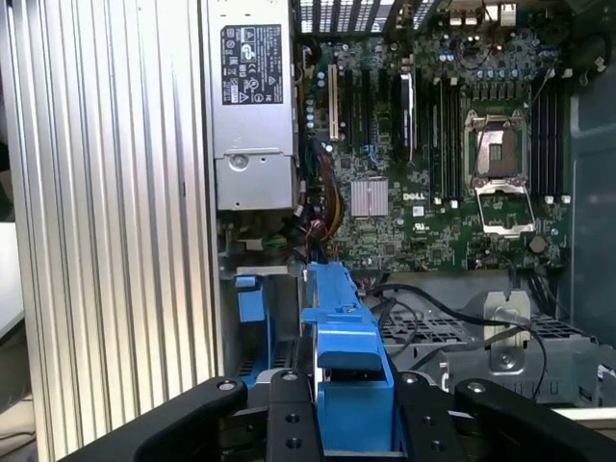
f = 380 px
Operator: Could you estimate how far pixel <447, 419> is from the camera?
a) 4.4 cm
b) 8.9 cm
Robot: b
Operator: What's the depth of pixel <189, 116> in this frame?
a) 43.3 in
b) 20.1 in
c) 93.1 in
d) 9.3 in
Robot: b
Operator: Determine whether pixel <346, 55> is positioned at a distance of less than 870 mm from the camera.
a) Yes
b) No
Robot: a
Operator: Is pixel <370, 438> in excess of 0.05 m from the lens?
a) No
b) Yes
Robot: b
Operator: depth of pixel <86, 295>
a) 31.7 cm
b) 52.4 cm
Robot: b
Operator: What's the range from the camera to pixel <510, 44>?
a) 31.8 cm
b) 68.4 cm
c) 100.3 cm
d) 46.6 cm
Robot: d
